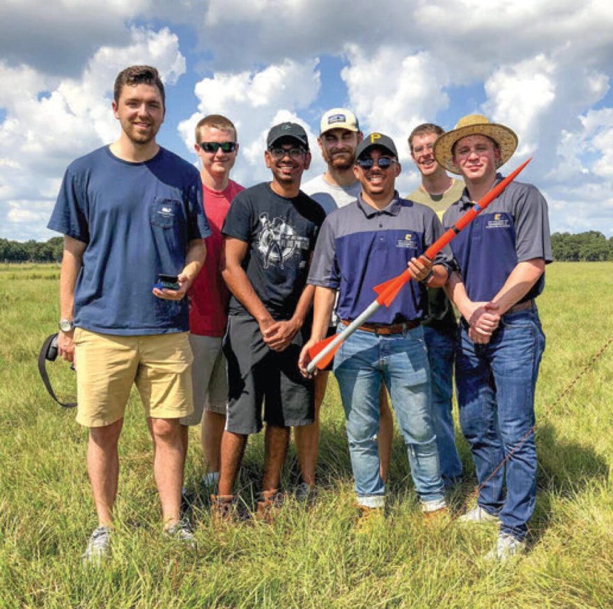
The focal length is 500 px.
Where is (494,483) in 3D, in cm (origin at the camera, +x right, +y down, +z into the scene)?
(138, 131, 367)

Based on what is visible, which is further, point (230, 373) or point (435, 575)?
point (230, 373)

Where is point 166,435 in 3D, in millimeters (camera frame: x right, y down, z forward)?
(-938, 877, 3365)

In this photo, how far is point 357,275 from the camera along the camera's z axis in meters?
3.44

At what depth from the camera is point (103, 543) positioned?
3055mm

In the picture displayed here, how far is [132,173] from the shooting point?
125 inches

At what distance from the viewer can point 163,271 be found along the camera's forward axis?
10.6ft

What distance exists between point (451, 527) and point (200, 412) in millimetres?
2121

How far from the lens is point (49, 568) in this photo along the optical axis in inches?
112

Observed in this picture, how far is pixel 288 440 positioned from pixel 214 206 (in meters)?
1.98

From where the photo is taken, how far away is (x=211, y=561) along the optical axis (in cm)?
307

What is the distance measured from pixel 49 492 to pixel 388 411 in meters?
2.72

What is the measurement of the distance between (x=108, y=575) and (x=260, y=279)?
2.08 m

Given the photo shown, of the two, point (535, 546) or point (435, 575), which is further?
point (535, 546)

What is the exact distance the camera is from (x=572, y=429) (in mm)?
5199

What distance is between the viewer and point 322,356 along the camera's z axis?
345 cm

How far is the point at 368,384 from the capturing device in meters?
3.46

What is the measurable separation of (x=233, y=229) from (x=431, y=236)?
1428mm

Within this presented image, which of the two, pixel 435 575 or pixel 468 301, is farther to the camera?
pixel 468 301

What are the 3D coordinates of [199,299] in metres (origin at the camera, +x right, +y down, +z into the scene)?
(-0.86, -0.04, 4.02)

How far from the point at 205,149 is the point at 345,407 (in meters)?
2.36
